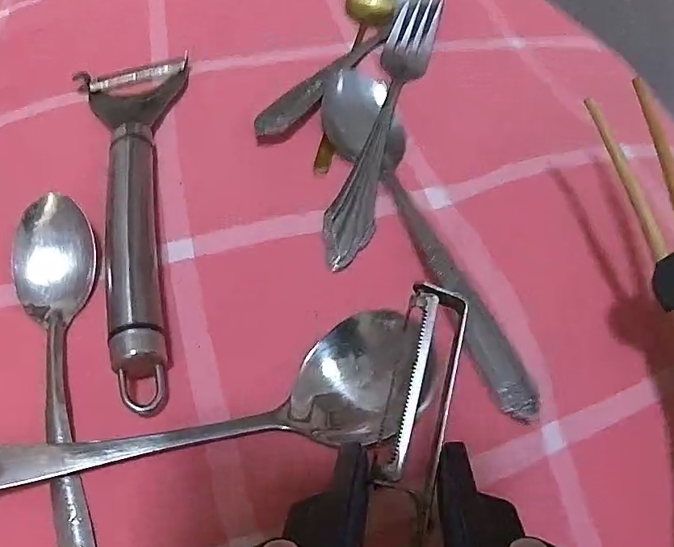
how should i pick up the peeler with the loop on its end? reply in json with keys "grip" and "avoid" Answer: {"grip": "the thick metal handle", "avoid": "the sharp blade"}
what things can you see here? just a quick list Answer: spoons, a fork, peelers, wooden sticks, tablecloth
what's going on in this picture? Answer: a gripper's dark jaws are at a serrated peeler over a pink checked tablecloth scattered with metal cutlery.
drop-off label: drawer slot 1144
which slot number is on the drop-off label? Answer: the label says drawer slot 1144.
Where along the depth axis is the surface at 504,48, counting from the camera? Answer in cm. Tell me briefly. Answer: It's roughly 26.4 centimeters from the lens.
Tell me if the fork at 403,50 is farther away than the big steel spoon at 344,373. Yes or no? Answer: Yes.
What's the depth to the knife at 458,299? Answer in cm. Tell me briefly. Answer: It's about 16.4 centimeters away.
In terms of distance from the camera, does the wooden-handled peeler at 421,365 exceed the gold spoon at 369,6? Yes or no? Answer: No.
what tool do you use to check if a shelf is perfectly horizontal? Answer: a spirit level
